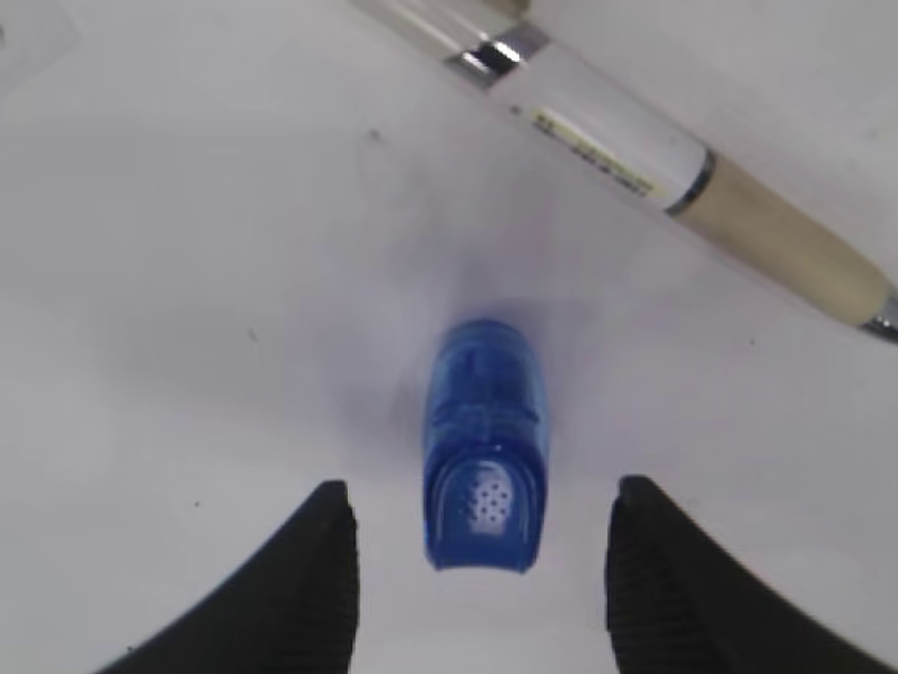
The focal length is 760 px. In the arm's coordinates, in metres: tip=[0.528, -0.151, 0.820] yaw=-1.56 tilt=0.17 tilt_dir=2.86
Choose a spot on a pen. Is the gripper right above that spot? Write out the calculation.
Pen: pixel (639, 153)
Spot straight below the gripper: (477, 501)
Error right in the image ≈ 0.024 m
Error up in the image ≈ 0.049 m
Image right, in the arm's axes = (cos(yaw), sin(yaw)) = (cos(-1.56), sin(-1.56)) = (0.011, -1.000)
Image up, in the arm's axes = (-sin(yaw), cos(yaw)) = (1.000, 0.011)
Move = error right * image right + error up * image up = 0.024 * (0.011, -1.000) + 0.049 * (1.000, 0.011) = (0.049, -0.023) m
New position = tip + move = (0.528, -0.151) + (0.049, -0.023) = (0.577, -0.174) m
Distance to move = sqrt(0.049^2 + (-0.023)^2) = 0.054 m
Lined up (within 0.02 m)? 0.054 >= 0.02, so no
